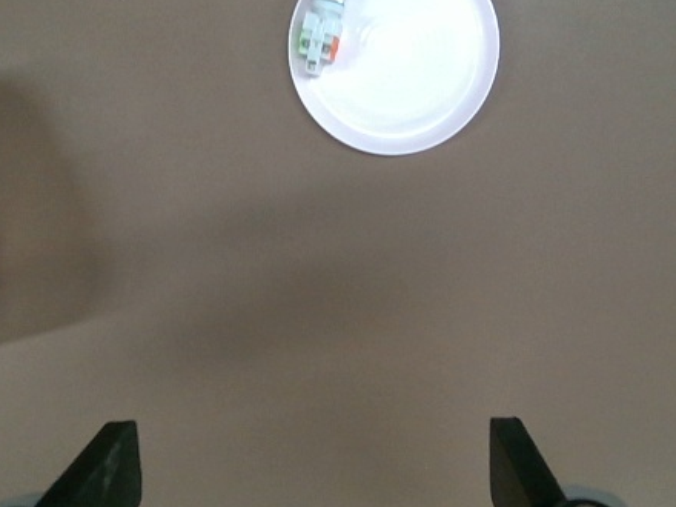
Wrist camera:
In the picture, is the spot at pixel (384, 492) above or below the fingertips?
below
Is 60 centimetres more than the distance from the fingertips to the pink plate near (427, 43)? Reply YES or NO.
YES
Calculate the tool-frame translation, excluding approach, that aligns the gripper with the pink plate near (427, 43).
right by 8.1 centimetres; up by 16.8 centimetres
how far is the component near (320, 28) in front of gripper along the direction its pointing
approximately 35.9 centimetres
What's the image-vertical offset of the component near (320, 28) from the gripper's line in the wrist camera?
up by 17.6 centimetres
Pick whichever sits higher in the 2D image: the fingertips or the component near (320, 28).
the component near (320, 28)
